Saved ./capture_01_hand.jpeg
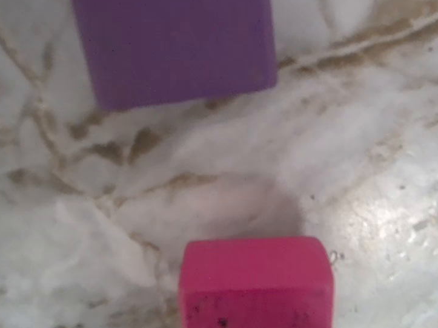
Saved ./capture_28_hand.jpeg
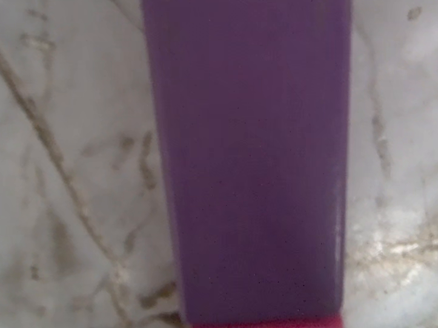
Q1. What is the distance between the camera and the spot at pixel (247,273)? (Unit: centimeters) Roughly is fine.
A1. 7 cm

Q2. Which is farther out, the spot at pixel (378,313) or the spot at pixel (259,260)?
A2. the spot at pixel (378,313)

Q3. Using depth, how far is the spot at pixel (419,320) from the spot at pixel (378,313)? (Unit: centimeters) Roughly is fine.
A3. 1 cm

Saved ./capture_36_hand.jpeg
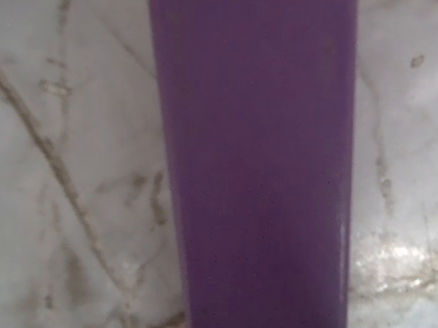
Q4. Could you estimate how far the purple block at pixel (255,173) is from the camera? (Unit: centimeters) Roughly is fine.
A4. 6 cm

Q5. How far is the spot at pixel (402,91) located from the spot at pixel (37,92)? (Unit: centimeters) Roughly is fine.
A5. 7 cm

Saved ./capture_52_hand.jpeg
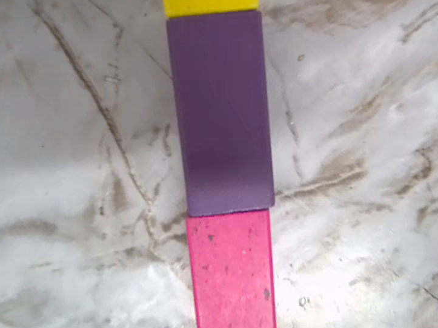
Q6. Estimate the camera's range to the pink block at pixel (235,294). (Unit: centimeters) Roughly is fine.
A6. 15 cm

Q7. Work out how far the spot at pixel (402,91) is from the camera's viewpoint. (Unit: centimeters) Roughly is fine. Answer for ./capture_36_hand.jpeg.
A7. 7 cm

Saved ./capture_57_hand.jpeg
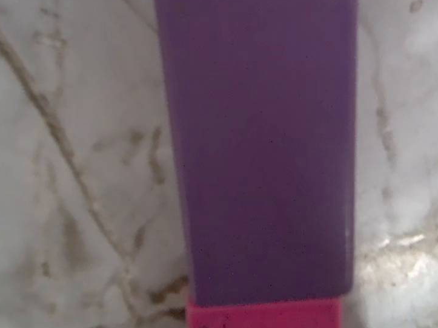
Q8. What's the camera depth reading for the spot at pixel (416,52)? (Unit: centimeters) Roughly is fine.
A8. 7 cm

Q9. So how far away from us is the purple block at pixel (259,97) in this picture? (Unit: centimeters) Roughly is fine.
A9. 6 cm

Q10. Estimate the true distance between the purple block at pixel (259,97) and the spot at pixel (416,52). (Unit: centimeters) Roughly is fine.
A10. 3 cm

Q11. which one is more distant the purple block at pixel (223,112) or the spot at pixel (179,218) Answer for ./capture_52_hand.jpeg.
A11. the spot at pixel (179,218)

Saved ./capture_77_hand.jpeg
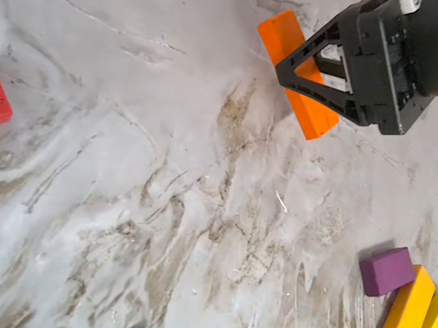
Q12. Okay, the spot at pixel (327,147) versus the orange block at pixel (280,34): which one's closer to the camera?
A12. the orange block at pixel (280,34)

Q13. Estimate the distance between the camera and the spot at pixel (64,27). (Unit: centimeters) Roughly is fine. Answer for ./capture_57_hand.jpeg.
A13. 7 cm

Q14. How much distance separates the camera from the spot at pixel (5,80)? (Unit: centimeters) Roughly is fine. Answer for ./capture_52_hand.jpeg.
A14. 14 cm

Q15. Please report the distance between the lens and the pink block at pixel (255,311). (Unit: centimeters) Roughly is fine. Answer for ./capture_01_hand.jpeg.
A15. 8 cm

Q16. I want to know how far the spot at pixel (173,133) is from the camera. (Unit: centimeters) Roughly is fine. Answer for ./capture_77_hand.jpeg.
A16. 28 cm

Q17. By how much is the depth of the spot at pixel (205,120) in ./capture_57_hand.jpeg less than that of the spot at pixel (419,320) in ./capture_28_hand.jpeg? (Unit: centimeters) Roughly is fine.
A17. 3 cm

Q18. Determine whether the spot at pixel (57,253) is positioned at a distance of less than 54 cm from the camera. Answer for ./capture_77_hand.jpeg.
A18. yep

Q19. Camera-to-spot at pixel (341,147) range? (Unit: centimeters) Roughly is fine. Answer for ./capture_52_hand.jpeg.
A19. 15 cm

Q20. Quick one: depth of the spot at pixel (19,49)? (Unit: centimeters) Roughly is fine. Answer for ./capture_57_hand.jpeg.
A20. 8 cm

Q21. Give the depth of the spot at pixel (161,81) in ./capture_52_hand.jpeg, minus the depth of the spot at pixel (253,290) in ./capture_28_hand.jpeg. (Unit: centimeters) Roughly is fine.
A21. 7 cm

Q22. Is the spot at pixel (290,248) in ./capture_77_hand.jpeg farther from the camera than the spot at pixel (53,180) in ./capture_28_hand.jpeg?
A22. yep

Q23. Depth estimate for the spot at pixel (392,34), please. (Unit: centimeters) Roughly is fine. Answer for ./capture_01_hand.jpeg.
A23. 7 cm

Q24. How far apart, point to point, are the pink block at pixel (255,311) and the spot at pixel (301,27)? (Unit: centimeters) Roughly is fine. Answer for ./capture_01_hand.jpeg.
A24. 5 cm

